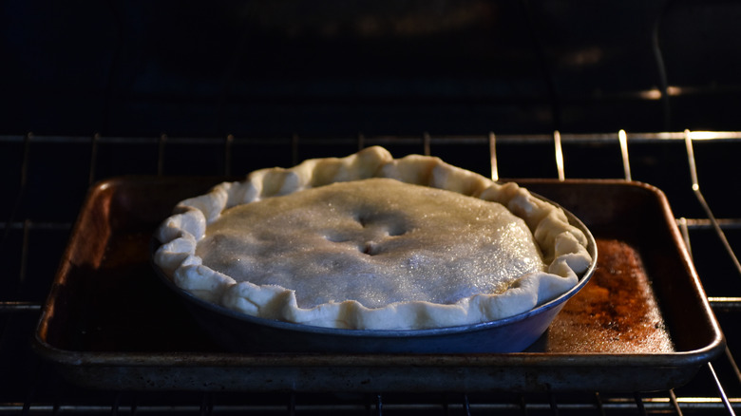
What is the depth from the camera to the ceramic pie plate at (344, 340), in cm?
86.3
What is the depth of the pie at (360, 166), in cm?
93.9
